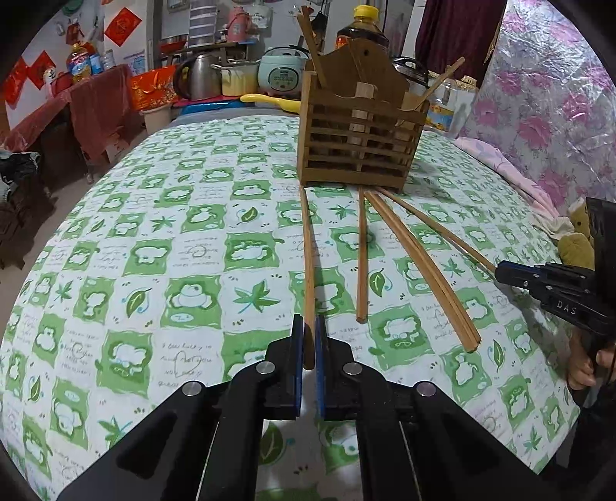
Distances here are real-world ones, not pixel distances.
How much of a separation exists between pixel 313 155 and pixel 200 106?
81.5cm

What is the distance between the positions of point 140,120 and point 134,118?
0.404 feet

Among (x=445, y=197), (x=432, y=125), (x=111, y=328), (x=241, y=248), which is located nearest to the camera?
(x=111, y=328)

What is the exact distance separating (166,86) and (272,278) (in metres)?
2.026

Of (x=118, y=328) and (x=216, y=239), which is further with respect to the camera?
(x=216, y=239)

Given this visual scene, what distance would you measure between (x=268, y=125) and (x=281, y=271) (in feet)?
1.368

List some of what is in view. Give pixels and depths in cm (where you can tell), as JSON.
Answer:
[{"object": "single chopstick", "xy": [362, 254], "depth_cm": 20.1}, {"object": "oil bottle", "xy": [364, 30]}, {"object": "rice cooker", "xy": [283, 71], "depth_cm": 68.0}, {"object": "kettle", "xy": [200, 77], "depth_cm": 67.5}, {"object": "floral cloth", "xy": [550, 96]}, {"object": "slatted wooden utensil holder", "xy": [362, 135], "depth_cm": 23.6}]

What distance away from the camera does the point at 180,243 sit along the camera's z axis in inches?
7.33

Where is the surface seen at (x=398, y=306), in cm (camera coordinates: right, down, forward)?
(6.8, 3.4, 17.0)

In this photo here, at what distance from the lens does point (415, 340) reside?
0.150m

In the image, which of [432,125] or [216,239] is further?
[432,125]

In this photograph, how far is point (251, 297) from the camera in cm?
15.9

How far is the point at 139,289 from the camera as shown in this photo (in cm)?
14.7

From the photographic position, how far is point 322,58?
0.207 metres

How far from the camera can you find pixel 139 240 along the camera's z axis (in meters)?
0.182

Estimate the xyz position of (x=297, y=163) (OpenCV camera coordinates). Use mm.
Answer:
(-18, -143, 320)

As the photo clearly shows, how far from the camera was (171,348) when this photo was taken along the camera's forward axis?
0.403ft

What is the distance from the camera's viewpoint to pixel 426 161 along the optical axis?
16.57 inches
